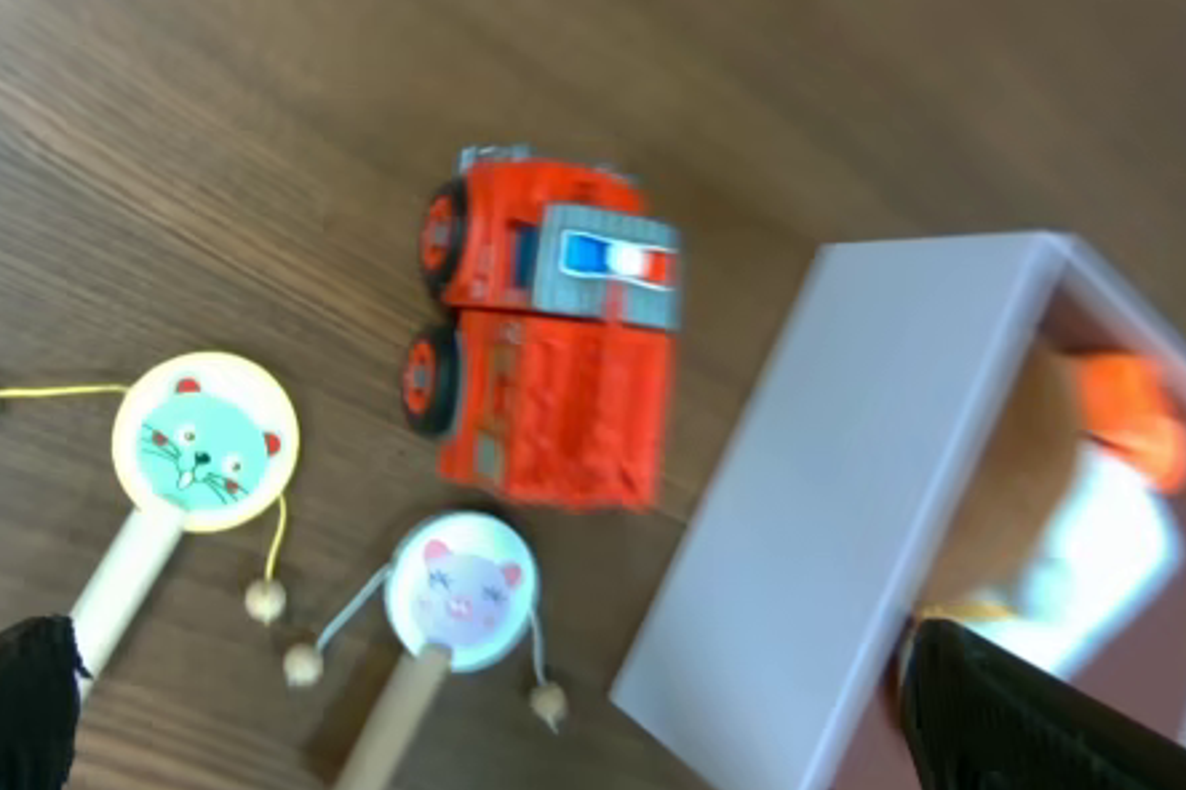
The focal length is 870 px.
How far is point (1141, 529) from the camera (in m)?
0.306
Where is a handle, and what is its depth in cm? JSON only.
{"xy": [407, 697], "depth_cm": 26.5}
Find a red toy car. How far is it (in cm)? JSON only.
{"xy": [538, 382], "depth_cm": 21.7}
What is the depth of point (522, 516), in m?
0.292
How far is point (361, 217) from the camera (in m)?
0.265
